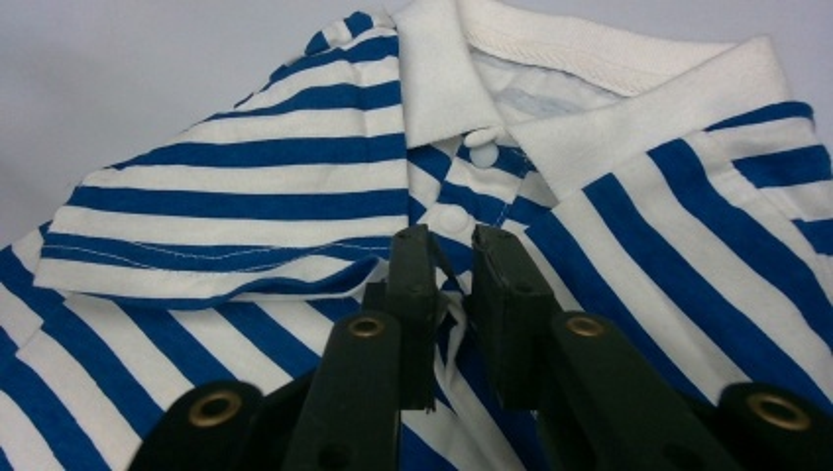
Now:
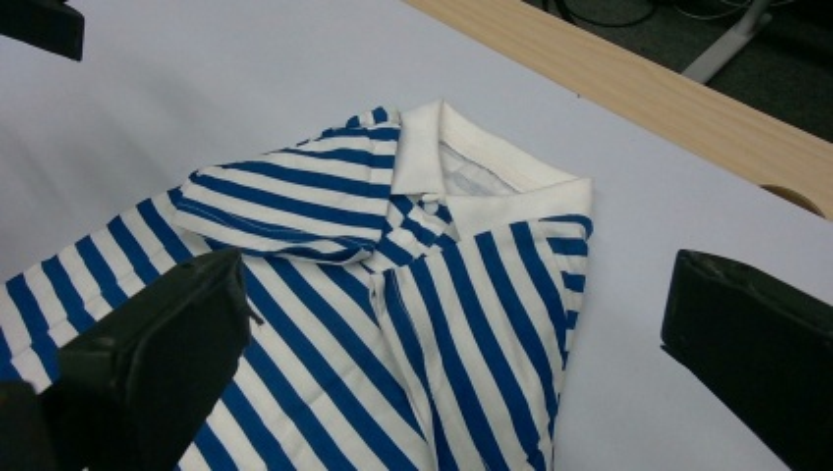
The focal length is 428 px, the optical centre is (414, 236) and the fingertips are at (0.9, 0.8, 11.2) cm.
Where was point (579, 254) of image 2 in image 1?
[823, 179]
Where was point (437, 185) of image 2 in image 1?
[486, 114]
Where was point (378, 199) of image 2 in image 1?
[387, 161]
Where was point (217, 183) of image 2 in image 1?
[107, 196]
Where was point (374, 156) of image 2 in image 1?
[363, 89]
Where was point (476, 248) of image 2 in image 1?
[593, 210]
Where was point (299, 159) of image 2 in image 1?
[240, 126]
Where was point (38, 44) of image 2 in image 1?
out of view
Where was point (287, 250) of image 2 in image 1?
[248, 287]
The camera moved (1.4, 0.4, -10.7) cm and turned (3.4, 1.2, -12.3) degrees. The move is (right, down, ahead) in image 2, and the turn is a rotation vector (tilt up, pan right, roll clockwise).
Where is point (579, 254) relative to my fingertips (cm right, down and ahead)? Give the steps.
In image 1: (823, 179)
Lens distortion: small
With the camera's turn undone = (823, 179) rotated by (-3.4, -1.2, 12.3) degrees = (806, 291)
Parallax in x = 806 - 579 = 227 px
Pixels from centre = 806 - 414 = 392 px
Depth = (focal length · move right - pixels from centre · move ahead) / parallax = (428 · 1.4 - 392 · (-10.7)) / 227 = (599.2 - (-4194.4)) / 227 = 4793.6 / 227 = 21.1 cm
Right of the camera = (x - centre x) · depth / focal length = (579 - 414) · 21.1 / 428 = 8.1 cm
Down from the camera = (y - centre y) · depth / focal length = (254 - 236) · 21.1 / 428 = 0.9 cm
From the fingertips = (right, down, depth) - fingertips = (8.1, 0.9, 21.1) - (0.9, 0.8, 11.2) = (7.2, 0.1, 9.9) cm
Between the fingers? no
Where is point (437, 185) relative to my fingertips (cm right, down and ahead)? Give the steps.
In image 1: (486, 114)
Lens distortion: small
With the camera's turn undone = (486, 114) rotated by (-3.4, -1.2, 12.3) degrees = (497, 158)
Parallax in x = 497 - 437 = 60 px
Pixels from centre = 497 - 414 = 83 px
Depth = (focal length · move right - pixels from centre · move ahead) / parallax = (428 · 1.4 - 83 · (-10.7)) / 60 = (599.2 - (-888.1)) / 60 = 1487.3 / 60 = 24.8 cm
Right of the camera = (x - centre x) · depth / focal length = (437 - 414) · 24.8 / 428 = 1.3 cm
Down from the camera = (y - centre y) · depth / focal length = (185 - 236) · 24.8 / 428 = -3.0 cm
From the fingertips = (right, down, depth) - fingertips = (1.3, -3.0, 24.8) - (0.9, 0.8, 11.2) = (0.4, -3.8, 13.6) cm
Between the fingers? no
